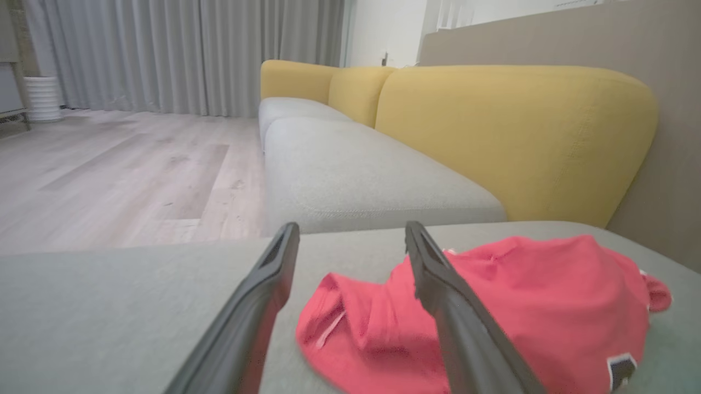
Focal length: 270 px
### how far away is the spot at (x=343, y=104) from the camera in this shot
Roughly 2.07 meters

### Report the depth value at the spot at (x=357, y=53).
Roughly 2.69 meters

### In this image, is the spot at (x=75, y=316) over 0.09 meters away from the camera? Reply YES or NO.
YES

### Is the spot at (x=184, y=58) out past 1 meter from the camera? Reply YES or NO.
YES

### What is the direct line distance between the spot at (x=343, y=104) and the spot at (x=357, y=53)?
Roughly 0.99 meters

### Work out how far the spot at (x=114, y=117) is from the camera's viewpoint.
Roughly 2.48 meters

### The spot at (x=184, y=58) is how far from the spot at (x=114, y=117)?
Roughly 0.95 meters

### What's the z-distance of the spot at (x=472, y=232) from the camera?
Roughly 0.43 meters

